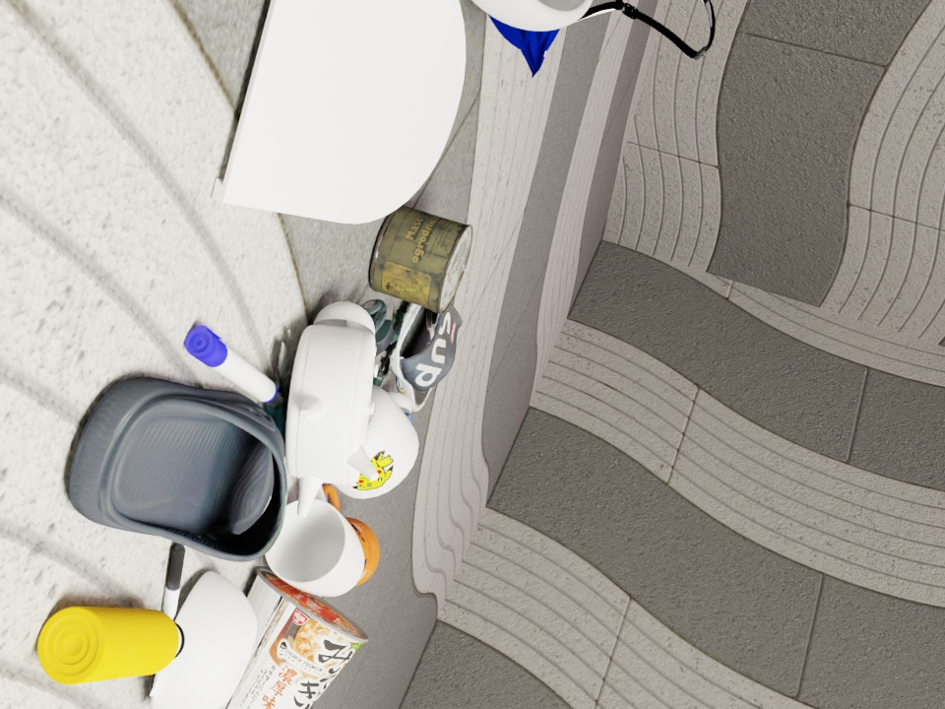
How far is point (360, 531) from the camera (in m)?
0.932
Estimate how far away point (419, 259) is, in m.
0.839
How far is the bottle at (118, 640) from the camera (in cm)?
58.0
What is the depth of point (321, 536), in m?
0.835
